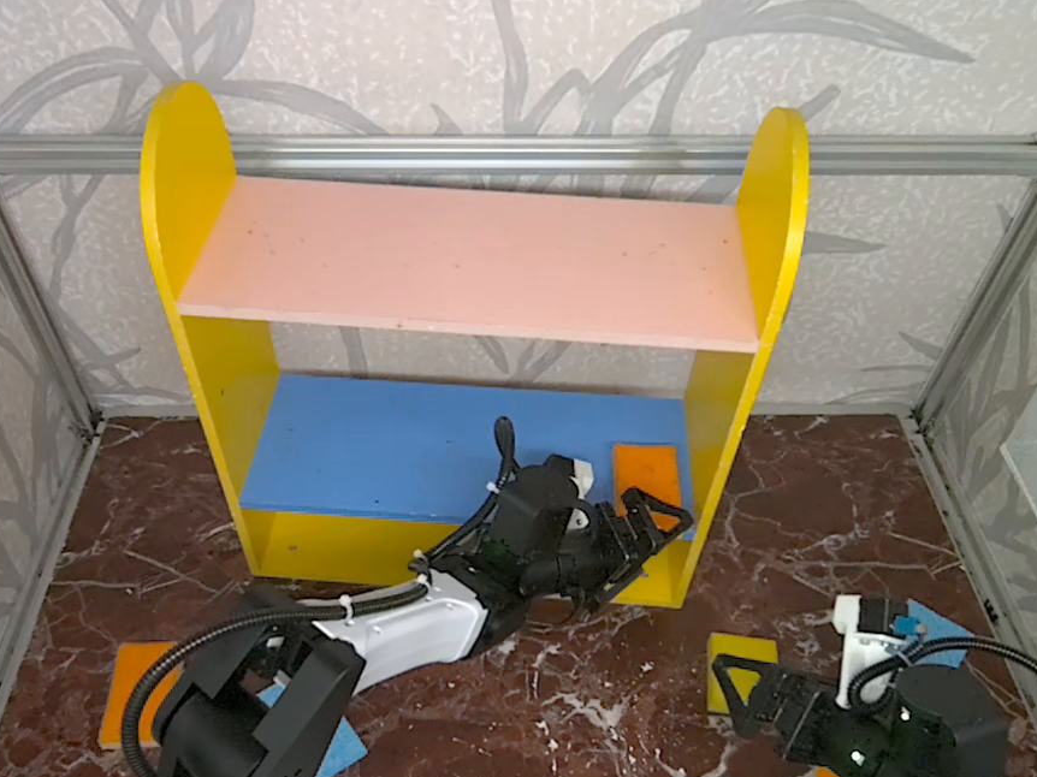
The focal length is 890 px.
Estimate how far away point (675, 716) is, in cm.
95.5
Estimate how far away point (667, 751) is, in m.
0.926
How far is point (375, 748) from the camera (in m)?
0.926
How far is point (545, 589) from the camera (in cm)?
80.3
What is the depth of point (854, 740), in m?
0.675
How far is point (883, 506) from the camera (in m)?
1.143
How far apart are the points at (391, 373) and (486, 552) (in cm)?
52.4
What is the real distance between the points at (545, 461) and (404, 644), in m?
0.337
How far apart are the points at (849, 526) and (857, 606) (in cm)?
44.5
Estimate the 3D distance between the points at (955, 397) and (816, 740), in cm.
73.8
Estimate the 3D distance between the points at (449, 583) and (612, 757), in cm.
33.6
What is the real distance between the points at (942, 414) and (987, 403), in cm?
8.5
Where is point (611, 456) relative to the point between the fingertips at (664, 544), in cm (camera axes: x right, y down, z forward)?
-4.0, -9.3, 8.7
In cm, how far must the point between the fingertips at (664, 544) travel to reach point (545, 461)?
14.8
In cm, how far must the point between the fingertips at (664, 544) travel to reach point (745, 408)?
18.1
